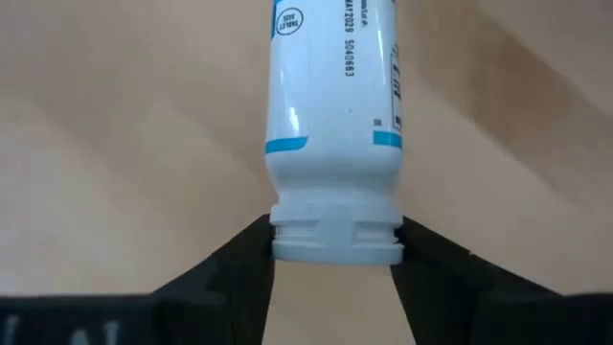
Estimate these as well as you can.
Am I right that the white bottle at (333, 125) is closer to the camera than the spot at pixel (493, 94), or not?
A) Yes
B) No
Answer: A
What depth does the camera see the spot at pixel (182, 174) at?
A) 34.4 centimetres
B) 16.4 centimetres
C) 7.8 centimetres
D) 72.3 centimetres
Answer: B
Say the depth of the spot at pixel (221, 146).
A) 30.2 centimetres
B) 16.3 centimetres
C) 4.7 centimetres
D) 8.8 centimetres
Answer: B
Report the depth value at the spot at pixel (346, 114).
A) 20.0 centimetres
B) 8.3 centimetres
C) 12.9 centimetres
D) 31.0 centimetres
Answer: B
From the camera, how far is the spot at pixel (461, 231)?
A) 3.8 centimetres
B) 16.5 centimetres
C) 7.9 centimetres
Answer: B
Q: distance between the white bottle at (333, 125) and the spot at pixel (601, 148)?
A) 16.6 centimetres
B) 8.4 centimetres
Answer: A
Distance of the spot at pixel (336, 84) from the lens?
A) 8.4 centimetres
B) 11.9 centimetres
C) 16.9 centimetres
Answer: A
Distance from the spot at pixel (221, 146) to the spot at pixel (493, 94)?
A) 14.4 centimetres
B) 25.0 centimetres
Answer: A
